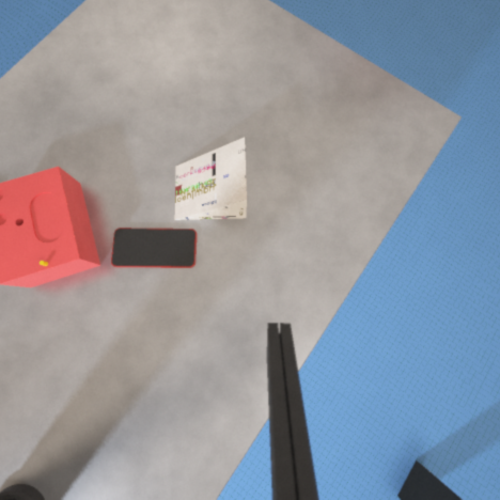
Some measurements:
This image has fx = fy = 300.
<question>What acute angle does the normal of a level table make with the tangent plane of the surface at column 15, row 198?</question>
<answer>90 degrees</answer>
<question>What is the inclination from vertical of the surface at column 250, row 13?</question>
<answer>90 degrees</answer>
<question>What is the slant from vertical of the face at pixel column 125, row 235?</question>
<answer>90 degrees</answer>
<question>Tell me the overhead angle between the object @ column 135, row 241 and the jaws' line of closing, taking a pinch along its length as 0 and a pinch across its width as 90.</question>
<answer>0 degrees</answer>
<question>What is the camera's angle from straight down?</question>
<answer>11 degrees</answer>
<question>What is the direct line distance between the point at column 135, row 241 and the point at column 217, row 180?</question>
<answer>18 centimeters</answer>
